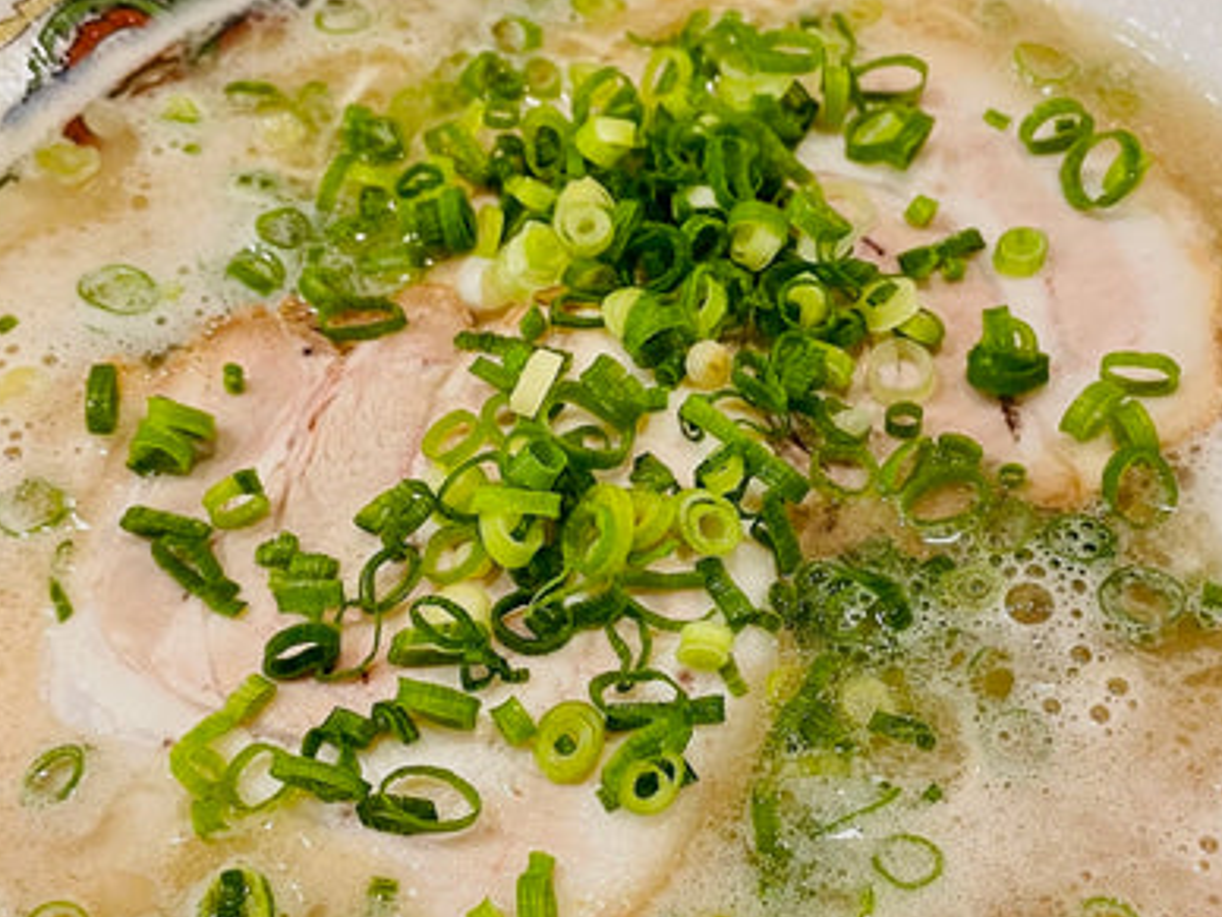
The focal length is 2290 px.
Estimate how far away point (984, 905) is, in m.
0.27
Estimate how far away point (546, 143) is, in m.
0.32
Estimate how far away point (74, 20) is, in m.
0.33
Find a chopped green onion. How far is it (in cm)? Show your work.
Position in the image: (420, 801)
Endpoints: (360, 805), (480, 798)
Apparent size = sqrt((480 - 360)^2 + (805 - 798)^2) = 120 px
True size: about 1.4 cm
Depth = focal length * true size / apparent size = 2290 * 1.4 / 120 = 26.7 cm
